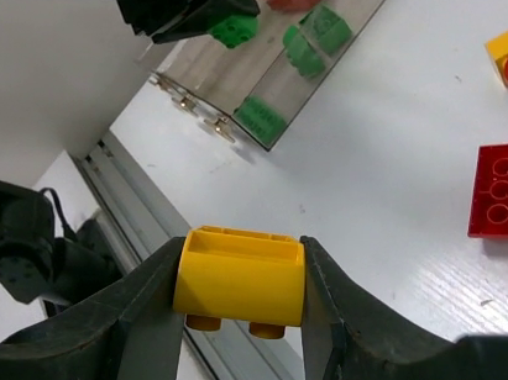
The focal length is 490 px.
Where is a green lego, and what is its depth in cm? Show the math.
Position in the image: (235, 30)
Opposite edges: (219, 40), (256, 17)
Size in pixels = sqrt((256 - 219)^2 + (40 - 17)^2) = 44 px
Physical size: about 3.7 cm
Distance = focal length * physical size / size in pixels = 490 * 3.7 / 44 = 41.2 cm
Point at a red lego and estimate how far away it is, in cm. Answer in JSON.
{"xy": [502, 206], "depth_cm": 28.7}
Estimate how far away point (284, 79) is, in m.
0.443
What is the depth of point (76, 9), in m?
0.658
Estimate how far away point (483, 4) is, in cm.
39.5
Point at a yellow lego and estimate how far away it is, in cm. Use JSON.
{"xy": [239, 274], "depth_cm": 12.2}
